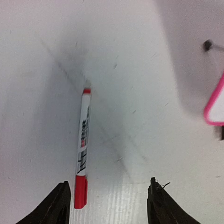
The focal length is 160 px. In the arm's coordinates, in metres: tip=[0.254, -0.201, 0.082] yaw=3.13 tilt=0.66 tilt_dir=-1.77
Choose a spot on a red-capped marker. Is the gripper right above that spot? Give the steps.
Red-capped marker: at (82, 148)
Where the gripper would land: (100, 168)
Offset right in the image ≈ -0.020 m
Offset up in the image ≈ 0.023 m
Image right, in the arm's axes = (cos(yaw), sin(yaw)) = (cos(3.13), sin(3.13)) = (-1.000, 0.012)
Image up, in the arm's axes = (-sin(yaw), cos(yaw)) = (-0.012, -1.000)
Move = offset right * image right + offset up * image up = -0.020 * (-1.000, 0.012) + 0.023 * (-0.012, -1.000) = (0.020, -0.023) m
Target = tip + move = (0.254, -0.201) + (0.020, -0.023) = (0.274, -0.224) m
Length of the move = sqrt(0.020^2 + (-0.023)^2) = 0.030 m
Lined up (within 0.02 m)? 0.030 >= 0.02, so no
